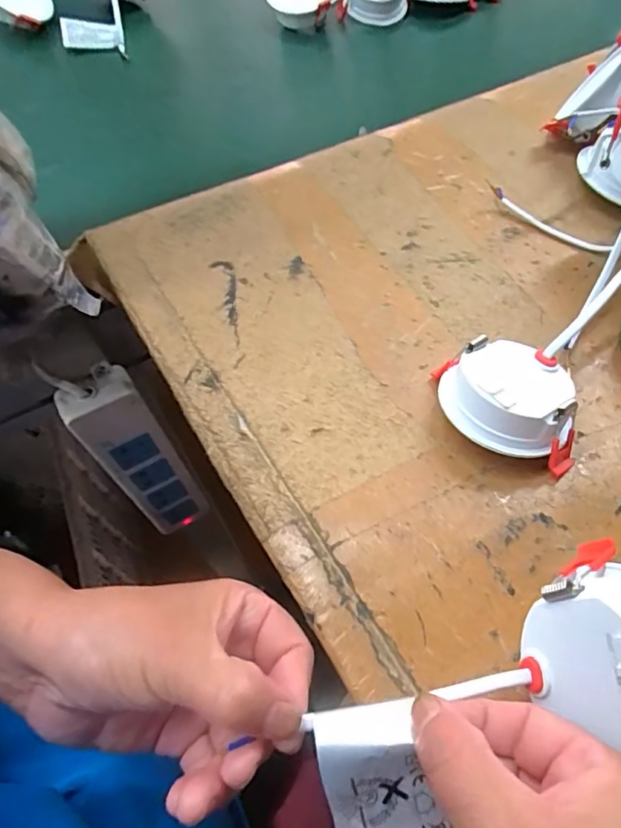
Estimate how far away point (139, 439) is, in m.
0.476
